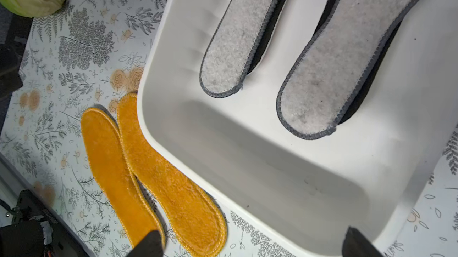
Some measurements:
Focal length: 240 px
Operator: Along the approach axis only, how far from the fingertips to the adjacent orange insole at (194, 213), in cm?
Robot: Roughly 13.4 cm.
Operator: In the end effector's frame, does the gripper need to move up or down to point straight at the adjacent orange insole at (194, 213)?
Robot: In gripper coordinates, pointing straight at the adjacent orange insole at (194, 213) requires the gripper to move down.
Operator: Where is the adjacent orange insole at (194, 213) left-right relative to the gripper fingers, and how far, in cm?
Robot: For the adjacent orange insole at (194, 213): 6.6 cm left.
